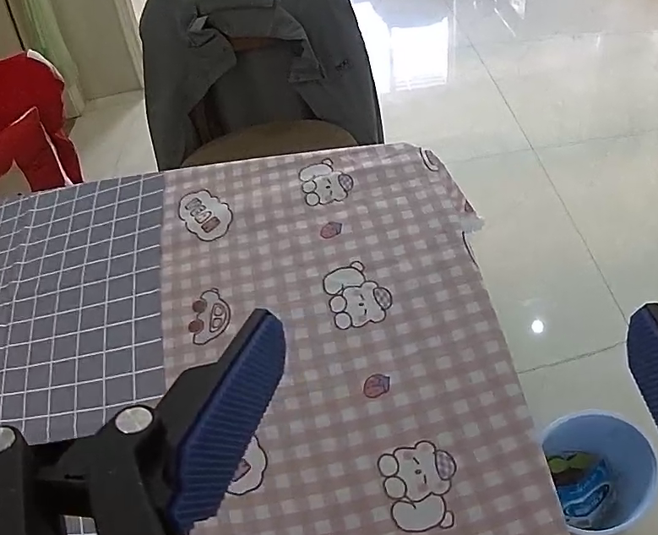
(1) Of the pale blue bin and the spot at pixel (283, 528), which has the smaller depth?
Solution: The spot at pixel (283, 528)
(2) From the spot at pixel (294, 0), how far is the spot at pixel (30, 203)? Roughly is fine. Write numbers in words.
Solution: Seventy centimetres
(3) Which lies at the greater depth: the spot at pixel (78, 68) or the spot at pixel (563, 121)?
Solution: The spot at pixel (78, 68)
